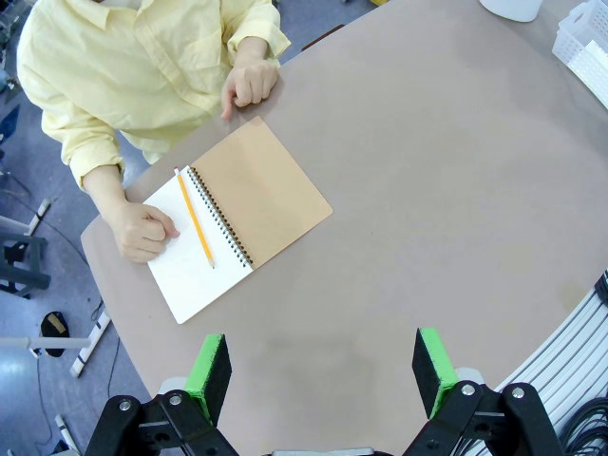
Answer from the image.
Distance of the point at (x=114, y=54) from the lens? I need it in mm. 422 millimeters.
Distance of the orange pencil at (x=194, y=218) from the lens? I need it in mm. 508 millimeters.
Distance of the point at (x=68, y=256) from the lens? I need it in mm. 1601 millimeters.
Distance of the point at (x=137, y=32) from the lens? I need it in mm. 408 millimeters.
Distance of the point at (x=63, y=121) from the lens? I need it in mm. 475 millimeters.
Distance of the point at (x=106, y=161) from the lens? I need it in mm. 516 millimeters.
